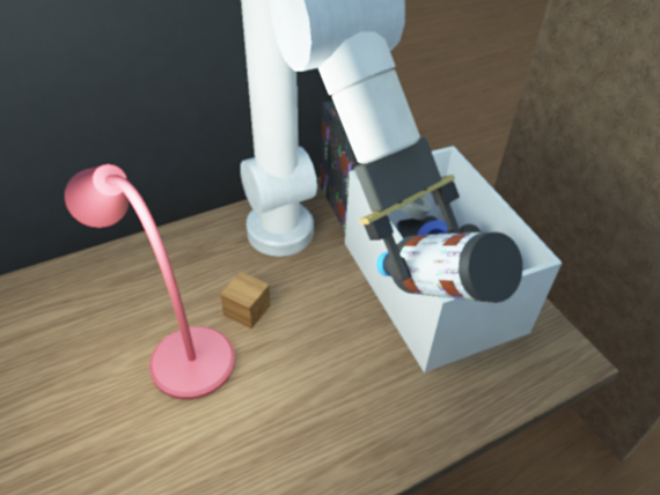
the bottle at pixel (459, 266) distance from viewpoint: 551 mm
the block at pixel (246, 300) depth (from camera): 944 mm
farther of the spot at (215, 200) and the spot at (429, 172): the spot at (215, 200)
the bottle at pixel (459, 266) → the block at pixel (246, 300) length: 470 mm
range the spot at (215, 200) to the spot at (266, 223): 377 mm
